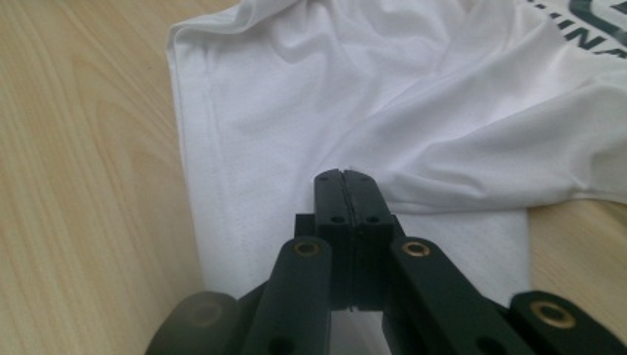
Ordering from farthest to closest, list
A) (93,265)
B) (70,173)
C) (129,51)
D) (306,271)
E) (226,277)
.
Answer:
(129,51), (70,173), (93,265), (226,277), (306,271)

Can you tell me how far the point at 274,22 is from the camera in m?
0.184

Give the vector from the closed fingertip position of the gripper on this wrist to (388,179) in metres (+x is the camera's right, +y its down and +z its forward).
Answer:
(0.021, -0.006, 0.013)

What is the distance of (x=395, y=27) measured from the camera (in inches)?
7.19

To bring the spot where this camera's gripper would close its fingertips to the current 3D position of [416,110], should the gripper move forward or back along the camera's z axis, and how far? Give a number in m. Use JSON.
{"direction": "forward", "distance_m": 0.034}

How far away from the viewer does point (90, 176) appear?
0.454 feet

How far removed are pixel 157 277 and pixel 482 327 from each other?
10.8 cm

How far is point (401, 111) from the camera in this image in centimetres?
14.6

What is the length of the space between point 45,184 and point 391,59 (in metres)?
0.174

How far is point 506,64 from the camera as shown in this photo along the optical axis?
0.545 feet

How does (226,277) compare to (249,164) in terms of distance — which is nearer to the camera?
(226,277)

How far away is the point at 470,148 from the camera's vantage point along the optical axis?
135mm

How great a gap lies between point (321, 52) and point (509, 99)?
3.93 inches

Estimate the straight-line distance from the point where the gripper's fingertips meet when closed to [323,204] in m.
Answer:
0.025

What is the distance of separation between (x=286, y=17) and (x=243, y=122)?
0.081m

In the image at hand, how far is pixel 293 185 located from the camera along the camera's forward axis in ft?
0.406

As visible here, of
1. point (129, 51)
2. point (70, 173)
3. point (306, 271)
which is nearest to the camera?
point (306, 271)

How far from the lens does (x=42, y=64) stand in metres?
0.176

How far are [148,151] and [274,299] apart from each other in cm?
11.6

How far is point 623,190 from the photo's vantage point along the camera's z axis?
0.405 feet

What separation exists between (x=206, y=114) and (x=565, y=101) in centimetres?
16.4

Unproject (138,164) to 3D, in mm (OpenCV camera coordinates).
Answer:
(-77, -5, 141)

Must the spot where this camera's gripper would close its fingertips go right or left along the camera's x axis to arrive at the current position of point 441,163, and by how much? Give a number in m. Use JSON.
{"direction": "right", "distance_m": 0.043}

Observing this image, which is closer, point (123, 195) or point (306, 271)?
point (306, 271)

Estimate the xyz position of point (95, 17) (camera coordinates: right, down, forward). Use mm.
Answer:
(-136, -100, 199)

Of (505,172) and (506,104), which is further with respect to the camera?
(506,104)

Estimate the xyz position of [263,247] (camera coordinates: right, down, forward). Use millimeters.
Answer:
(-16, 22, 102)
